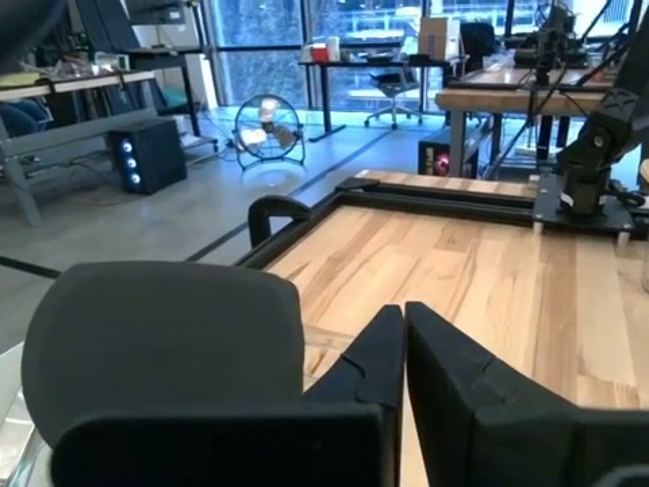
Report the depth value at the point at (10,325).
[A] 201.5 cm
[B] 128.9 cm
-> A
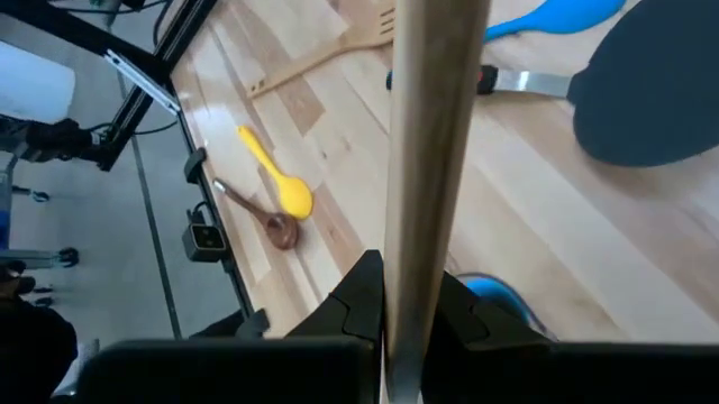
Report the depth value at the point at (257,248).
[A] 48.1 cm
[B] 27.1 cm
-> A
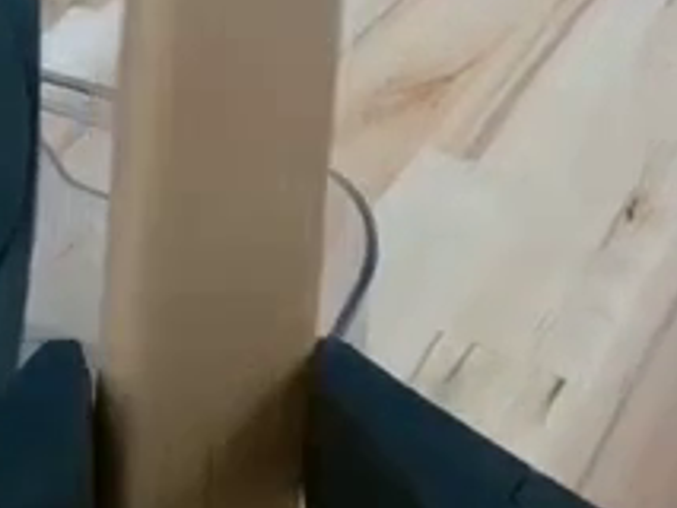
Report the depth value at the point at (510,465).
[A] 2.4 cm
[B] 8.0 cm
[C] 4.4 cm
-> B
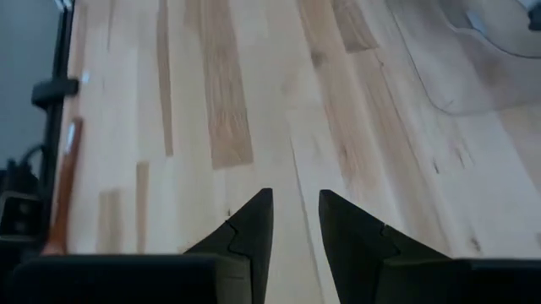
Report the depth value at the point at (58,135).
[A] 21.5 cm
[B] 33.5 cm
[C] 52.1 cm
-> B
